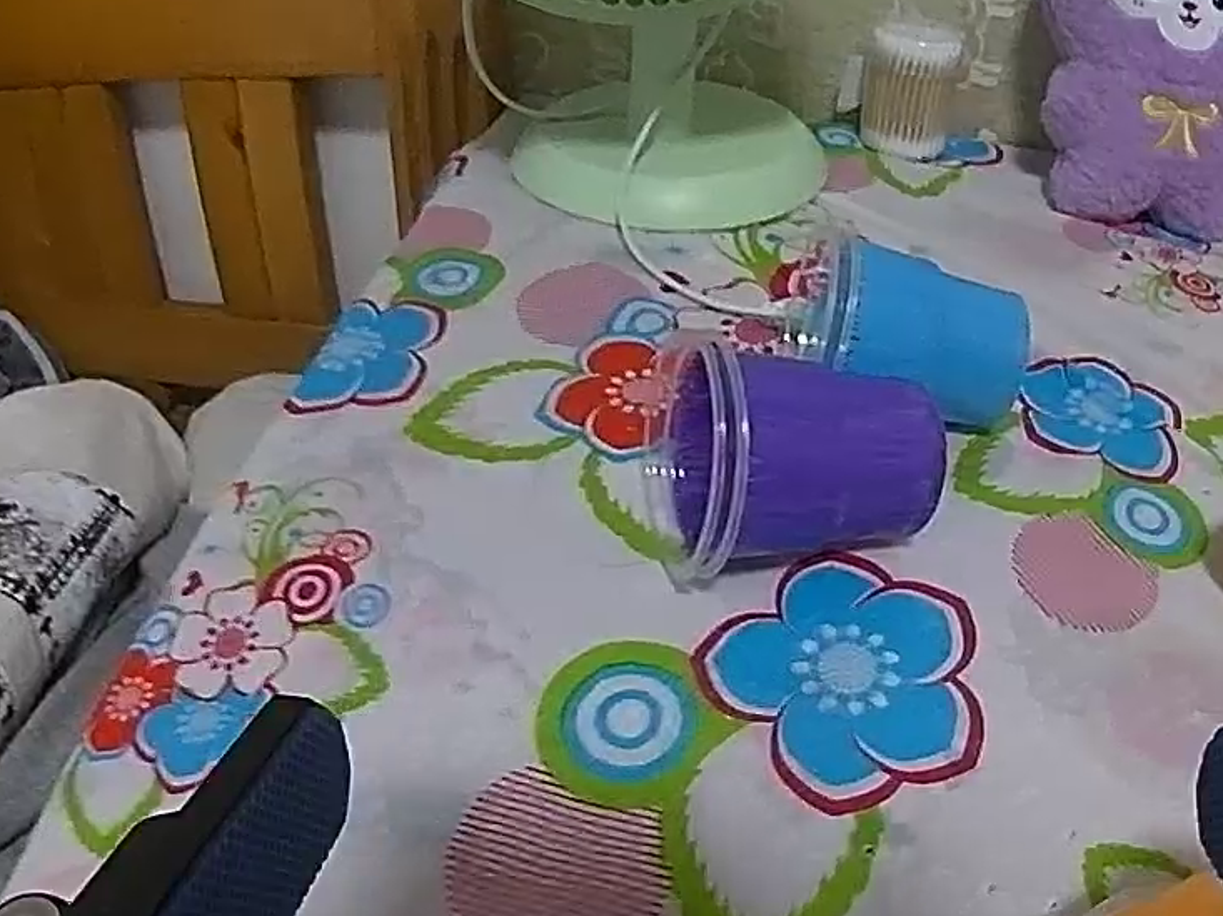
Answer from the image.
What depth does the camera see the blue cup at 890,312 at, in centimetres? It's about 34.7 centimeters away.
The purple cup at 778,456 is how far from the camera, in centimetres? Looks like 28.9 centimeters.
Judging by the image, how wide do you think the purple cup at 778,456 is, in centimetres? That'd be about 6.0 centimeters.
